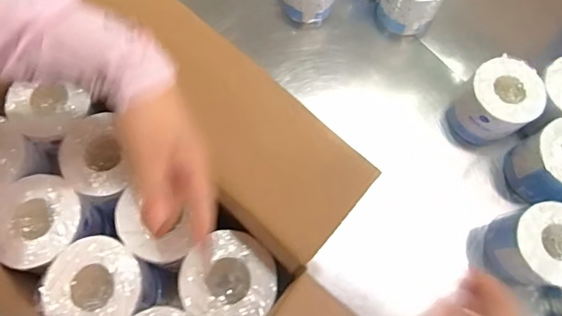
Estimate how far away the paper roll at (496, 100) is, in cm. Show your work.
Edges: (449, 129), (537, 73)
Actual size ≈ 15.8 cm
Size in the image = √((537 − 449)² + (129 − 73)²) = 104 px
Focal length ≈ 470 px
Distance from the camera = focal length × actual size / size in the image = 470 × 15.8 / 104 = 71.4 cm
